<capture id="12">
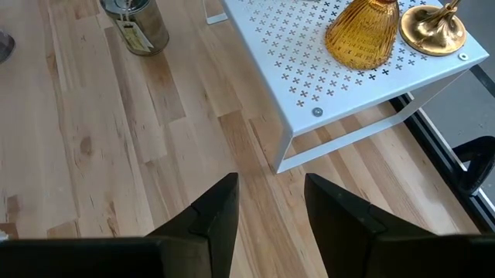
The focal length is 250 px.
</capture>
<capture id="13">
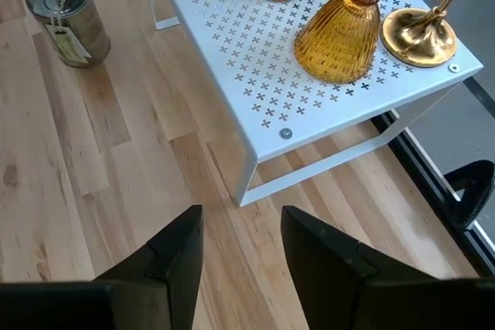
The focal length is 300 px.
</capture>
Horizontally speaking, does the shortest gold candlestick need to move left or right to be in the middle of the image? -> Left
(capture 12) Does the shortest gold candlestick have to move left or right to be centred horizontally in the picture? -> Left
